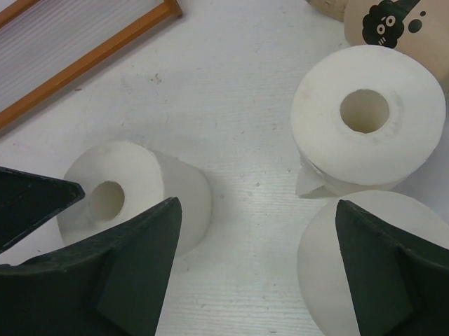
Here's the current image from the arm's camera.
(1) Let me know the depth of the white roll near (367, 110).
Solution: Roughly 23.8 cm
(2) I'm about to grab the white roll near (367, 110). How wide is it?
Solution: Roughly 10.8 cm
